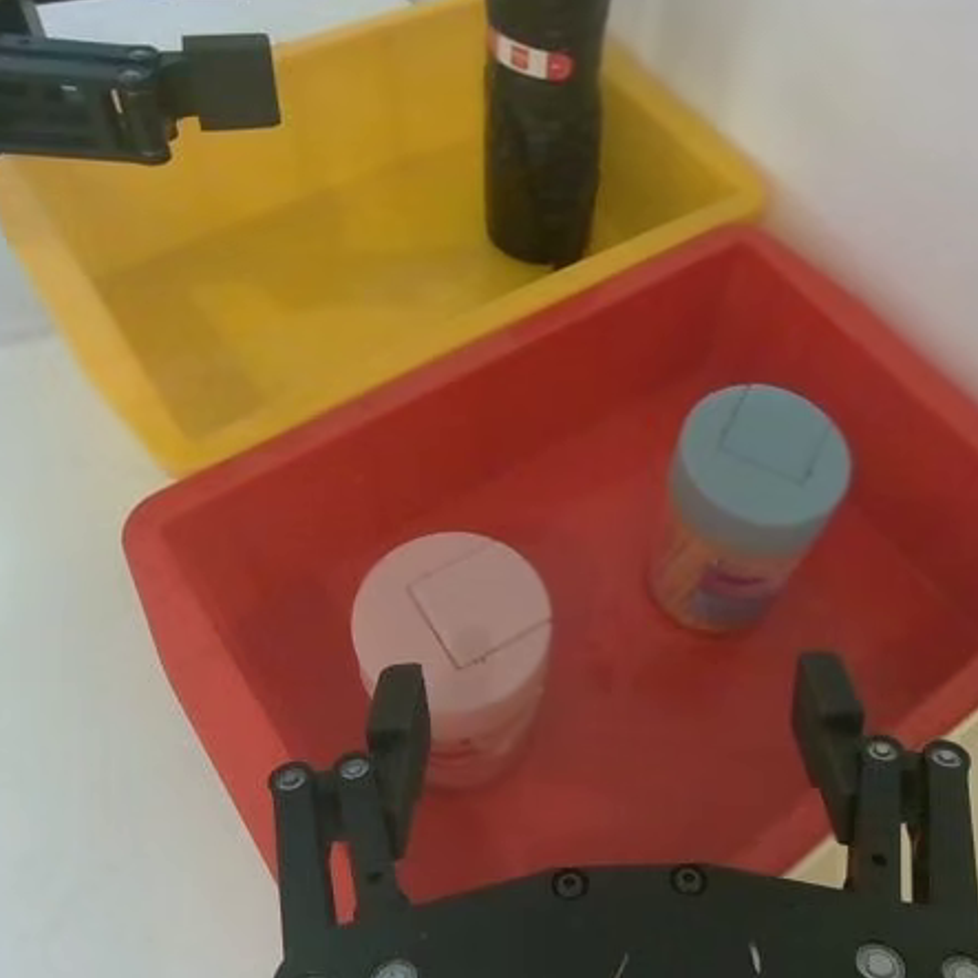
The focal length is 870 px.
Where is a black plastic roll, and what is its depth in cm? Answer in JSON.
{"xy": [544, 36], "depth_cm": 29.7}
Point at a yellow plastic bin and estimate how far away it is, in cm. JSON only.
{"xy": [235, 290], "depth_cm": 36.4}
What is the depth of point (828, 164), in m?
0.310
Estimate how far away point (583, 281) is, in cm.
29.1
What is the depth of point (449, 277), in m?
0.376
